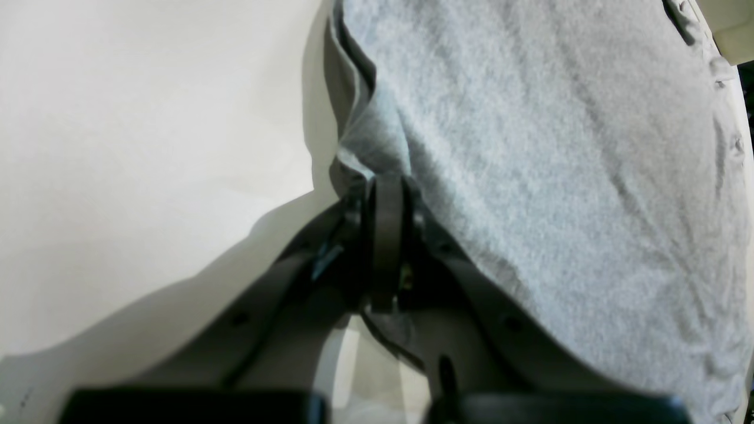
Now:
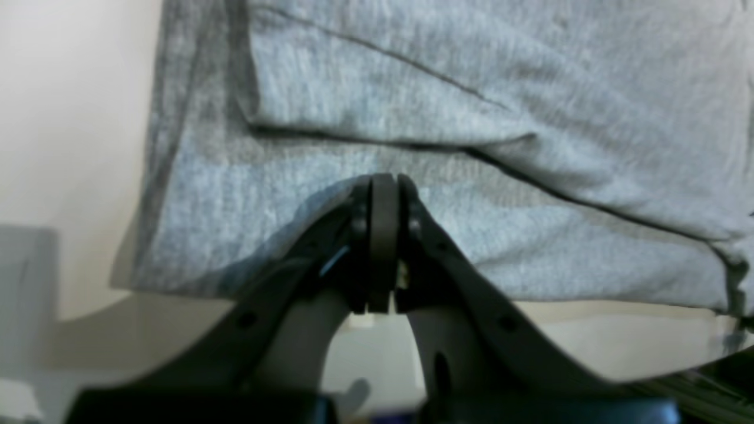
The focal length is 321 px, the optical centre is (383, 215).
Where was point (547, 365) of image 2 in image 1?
on the gripper
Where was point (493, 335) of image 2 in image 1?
on the gripper
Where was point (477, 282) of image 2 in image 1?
on the gripper
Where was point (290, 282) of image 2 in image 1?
on the gripper
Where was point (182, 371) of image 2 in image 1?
on the gripper
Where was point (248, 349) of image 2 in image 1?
on the gripper
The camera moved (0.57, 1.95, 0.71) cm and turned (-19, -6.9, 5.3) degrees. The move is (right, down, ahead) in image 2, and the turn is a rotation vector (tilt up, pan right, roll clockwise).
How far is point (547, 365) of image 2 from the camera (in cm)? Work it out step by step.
Match in image 1: it moves with the camera, so can't triangulate
Depth by eye ~ 5.4 cm
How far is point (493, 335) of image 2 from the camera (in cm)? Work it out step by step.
Match in image 1: it moves with the camera, so can't triangulate
Depth by eye ~ 5.9 cm
